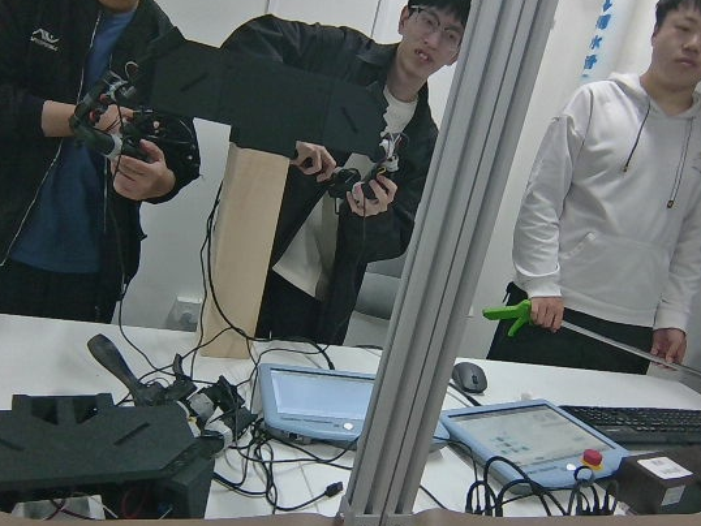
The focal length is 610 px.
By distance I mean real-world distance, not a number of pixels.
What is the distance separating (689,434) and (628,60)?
162.8cm

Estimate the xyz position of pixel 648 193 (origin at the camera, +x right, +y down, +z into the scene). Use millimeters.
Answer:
(812, -190, 1660)

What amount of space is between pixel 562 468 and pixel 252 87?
797 millimetres

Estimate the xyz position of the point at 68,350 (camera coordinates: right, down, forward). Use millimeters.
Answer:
(-479, 149, 1025)

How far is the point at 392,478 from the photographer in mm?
570

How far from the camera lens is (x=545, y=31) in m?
0.49

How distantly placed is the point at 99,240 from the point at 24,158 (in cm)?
23.9

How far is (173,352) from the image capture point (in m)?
1.11

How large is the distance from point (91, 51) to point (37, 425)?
33.87 inches

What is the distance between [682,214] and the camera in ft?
5.58

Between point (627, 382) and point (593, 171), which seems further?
point (593, 171)

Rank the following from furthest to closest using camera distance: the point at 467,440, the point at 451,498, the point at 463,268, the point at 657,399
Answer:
the point at 657,399 > the point at 467,440 > the point at 451,498 > the point at 463,268

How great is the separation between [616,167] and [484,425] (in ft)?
3.07

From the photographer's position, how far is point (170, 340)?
116.1 centimetres

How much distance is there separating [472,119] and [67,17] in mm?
985

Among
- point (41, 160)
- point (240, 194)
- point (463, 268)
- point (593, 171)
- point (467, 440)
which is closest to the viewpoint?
point (463, 268)

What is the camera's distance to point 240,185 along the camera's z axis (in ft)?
3.48

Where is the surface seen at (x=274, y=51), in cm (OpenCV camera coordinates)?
(-16.9, -47.0, 134.7)

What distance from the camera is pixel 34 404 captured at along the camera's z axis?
0.64m

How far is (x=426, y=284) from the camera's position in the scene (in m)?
0.53

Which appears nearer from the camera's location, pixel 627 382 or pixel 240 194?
pixel 240 194

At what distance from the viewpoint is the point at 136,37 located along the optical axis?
1.24m

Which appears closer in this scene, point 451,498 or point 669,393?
point 451,498
